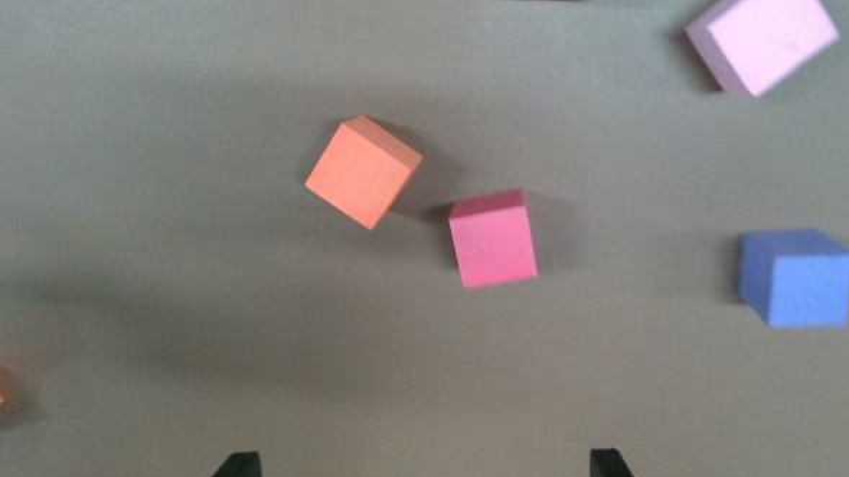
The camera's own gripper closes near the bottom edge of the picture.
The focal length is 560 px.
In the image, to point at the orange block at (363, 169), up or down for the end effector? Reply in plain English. Shift up, then it points at the orange block at (363, 169).
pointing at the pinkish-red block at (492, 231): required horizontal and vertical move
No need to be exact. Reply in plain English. Needs 35 millimeters right and 46 millimeters up to point at the pinkish-red block at (492, 231).
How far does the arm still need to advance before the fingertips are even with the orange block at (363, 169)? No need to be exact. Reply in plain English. Something like 272 millimeters.
